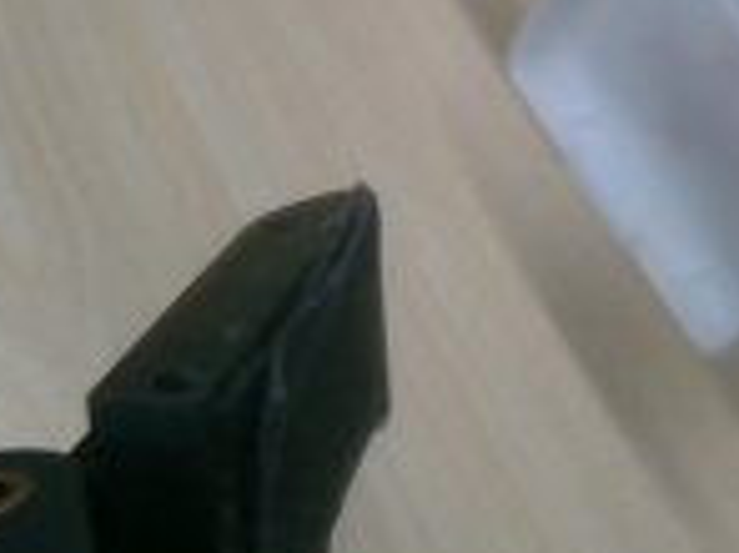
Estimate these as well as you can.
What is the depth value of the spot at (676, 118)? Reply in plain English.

The spot at (676, 118) has a depth from the camera of 17.0 cm.

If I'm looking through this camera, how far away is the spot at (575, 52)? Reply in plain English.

Along the camera's viewing axis, the spot at (575, 52) is 18.5 cm out.

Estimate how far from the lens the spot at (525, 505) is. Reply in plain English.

The camera sees the spot at (525, 505) at a depth of 22.1 cm.

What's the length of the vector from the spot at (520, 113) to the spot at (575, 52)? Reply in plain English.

The actual distance between the spot at (520, 113) and the spot at (575, 52) is close to 6.2 cm.

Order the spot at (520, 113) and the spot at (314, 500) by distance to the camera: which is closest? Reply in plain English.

When the spot at (520, 113) and the spot at (314, 500) are compared by distance to the camera, the closer is the spot at (314, 500).

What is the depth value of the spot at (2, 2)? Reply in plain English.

The spot at (2, 2) lies at roughly 29.7 cm from the camera.

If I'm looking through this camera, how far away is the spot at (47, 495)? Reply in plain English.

The distance from the camera to the spot at (47, 495) is 7.2 cm.

